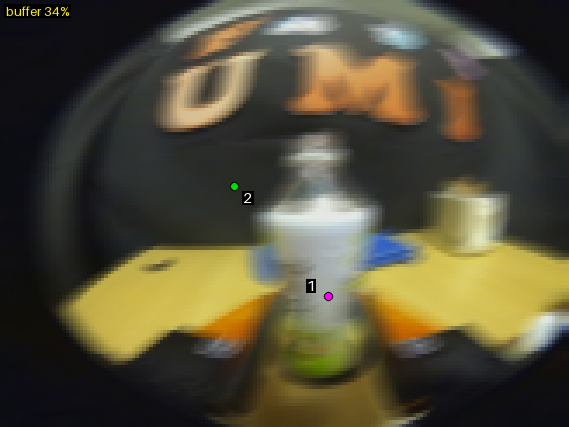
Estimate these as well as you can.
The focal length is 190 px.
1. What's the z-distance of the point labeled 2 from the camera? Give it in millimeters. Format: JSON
{"result_mm": 265}
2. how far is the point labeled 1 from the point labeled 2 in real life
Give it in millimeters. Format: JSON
{"result_mm": 236}
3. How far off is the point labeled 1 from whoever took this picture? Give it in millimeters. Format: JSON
{"result_mm": 59}
